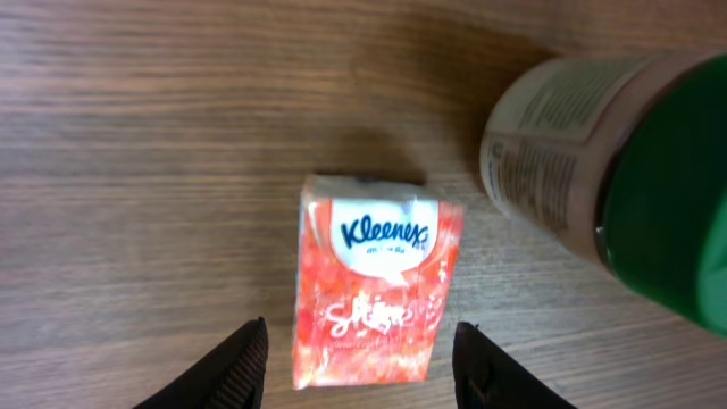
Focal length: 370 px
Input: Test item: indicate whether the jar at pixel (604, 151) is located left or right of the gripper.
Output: right
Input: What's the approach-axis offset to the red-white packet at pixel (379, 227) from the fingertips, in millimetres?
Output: approximately 26 millimetres
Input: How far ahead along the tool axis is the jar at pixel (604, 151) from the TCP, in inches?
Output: approximately 0.5 inches
